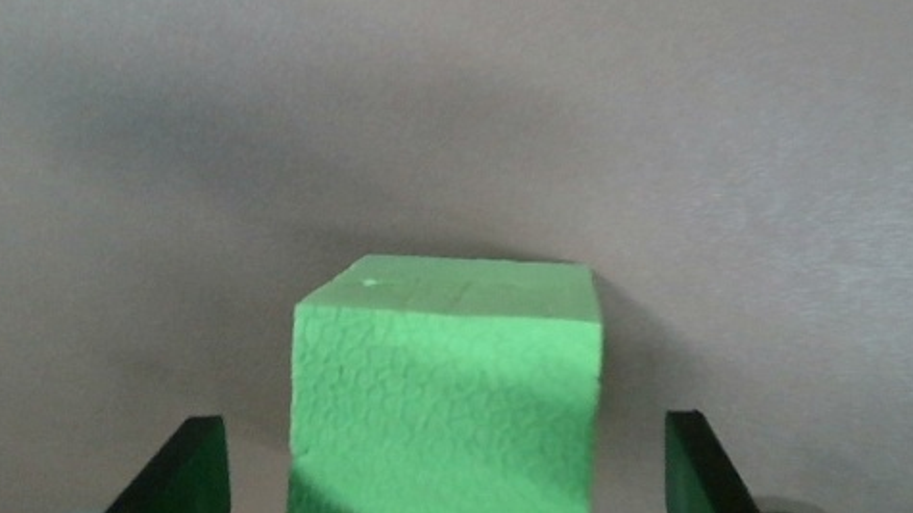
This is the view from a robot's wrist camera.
> vertical offset, wrist-cam image, gripper line to the green block @ x=446, y=373
Reply in plain English.
A correction of 2.2 centimetres up.
> So how far away from us is the green block @ x=446, y=373 in this picture? Reply in plain English.
I'd say 13.7 centimetres.
